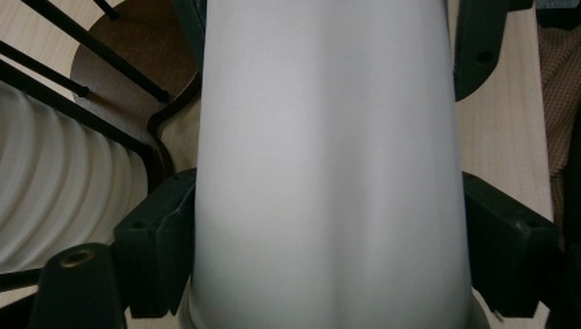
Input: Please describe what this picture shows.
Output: A close view shows a smooth, pale grey or white object between dark gripper parts, with a ribbed white object, dark bars and light wood-toned surfaces around it.
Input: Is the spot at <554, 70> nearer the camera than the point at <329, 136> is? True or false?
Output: False.
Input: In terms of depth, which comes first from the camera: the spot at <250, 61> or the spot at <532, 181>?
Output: The spot at <250, 61> sits closer.
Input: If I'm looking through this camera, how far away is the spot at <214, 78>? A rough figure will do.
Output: Maybe 6 centimetres.
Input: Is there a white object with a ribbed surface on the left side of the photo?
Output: Yes, a white ribbed object is visible on the left side.
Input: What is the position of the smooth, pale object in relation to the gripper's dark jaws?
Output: Between the jaws
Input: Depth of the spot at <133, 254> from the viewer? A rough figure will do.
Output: I'd estimate 6 centimetres.
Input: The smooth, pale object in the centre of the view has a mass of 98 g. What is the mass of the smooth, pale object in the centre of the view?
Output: The mass of the smooth, pale object is 98 g.
